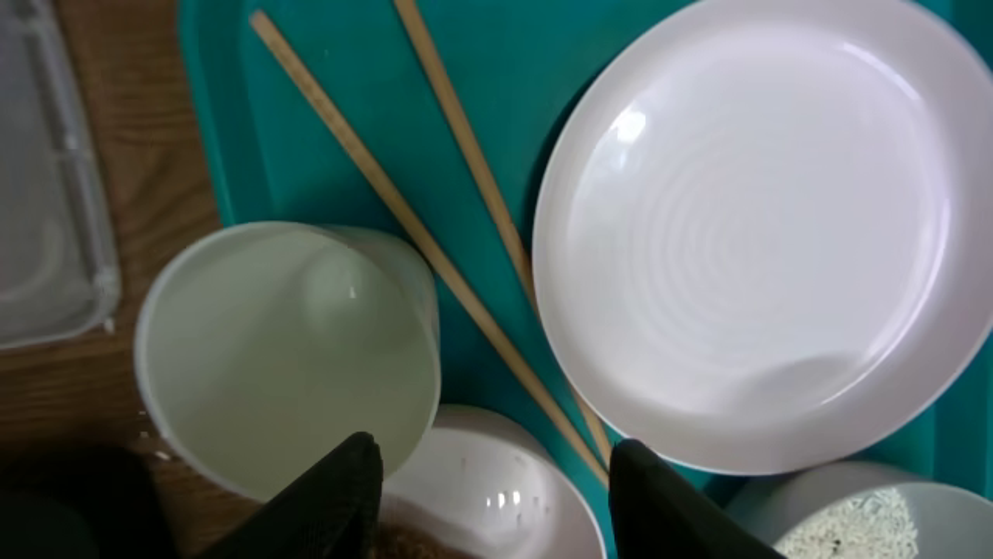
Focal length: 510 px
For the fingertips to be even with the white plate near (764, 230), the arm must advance 5 in.
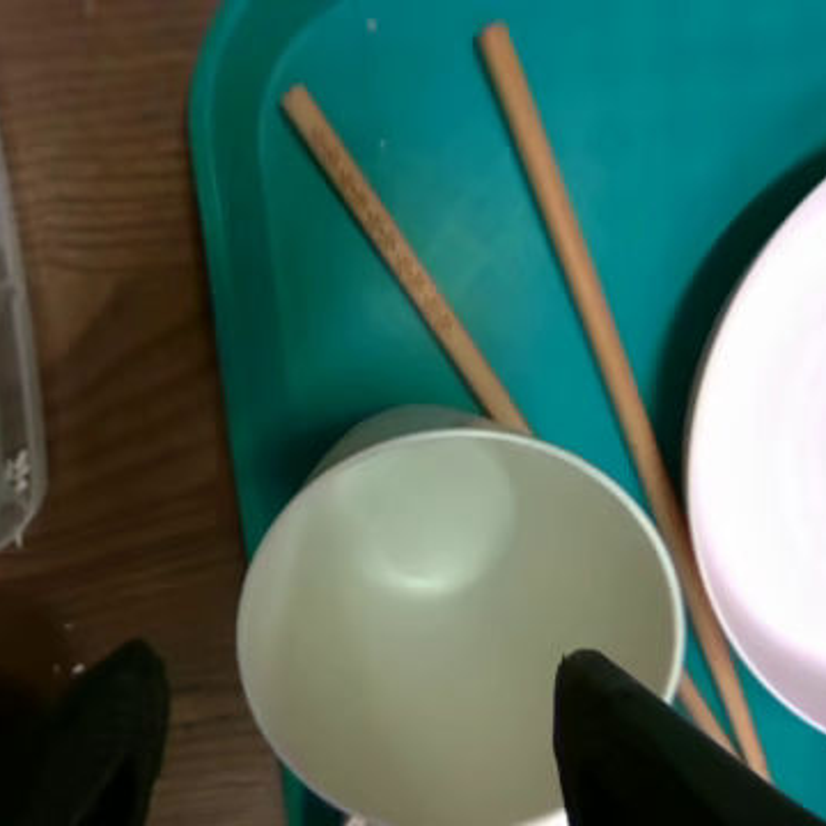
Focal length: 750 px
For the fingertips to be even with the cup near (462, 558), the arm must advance 4 in.
